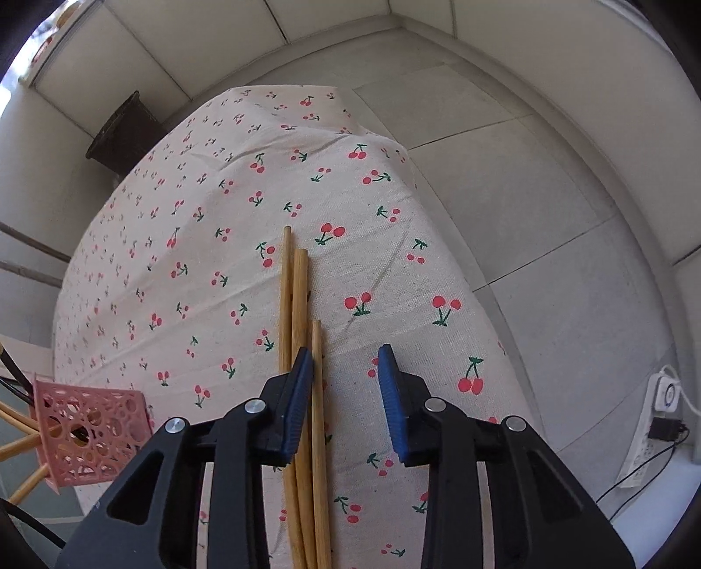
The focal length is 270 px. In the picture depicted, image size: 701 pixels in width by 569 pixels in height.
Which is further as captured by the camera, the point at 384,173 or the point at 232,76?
the point at 232,76

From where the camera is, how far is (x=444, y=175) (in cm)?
42.9

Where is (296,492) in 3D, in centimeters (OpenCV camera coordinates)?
(-2.5, 10.5, 10.9)

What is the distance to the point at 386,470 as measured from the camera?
0.349 feet

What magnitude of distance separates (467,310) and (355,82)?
2.421ft

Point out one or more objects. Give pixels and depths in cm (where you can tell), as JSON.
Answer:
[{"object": "tiled floor", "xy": [547, 210], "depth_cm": 35.8}, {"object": "white power strip", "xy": [648, 433]}]

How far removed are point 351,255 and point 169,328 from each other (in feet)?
0.460

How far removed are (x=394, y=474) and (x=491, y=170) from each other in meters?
0.492

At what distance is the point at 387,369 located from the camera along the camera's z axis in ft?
0.334

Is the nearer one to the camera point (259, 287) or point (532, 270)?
point (259, 287)

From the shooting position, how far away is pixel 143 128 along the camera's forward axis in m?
0.525

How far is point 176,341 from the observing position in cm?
16.0

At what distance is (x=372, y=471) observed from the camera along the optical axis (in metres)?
0.108

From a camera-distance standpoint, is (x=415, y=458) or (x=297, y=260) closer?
(x=415, y=458)

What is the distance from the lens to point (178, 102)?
26.16 inches

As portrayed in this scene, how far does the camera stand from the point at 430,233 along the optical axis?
0.139 meters

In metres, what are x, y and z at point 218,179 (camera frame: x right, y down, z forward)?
(-0.098, -0.085, 0.181)

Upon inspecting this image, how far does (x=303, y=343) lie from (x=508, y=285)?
34.3 centimetres
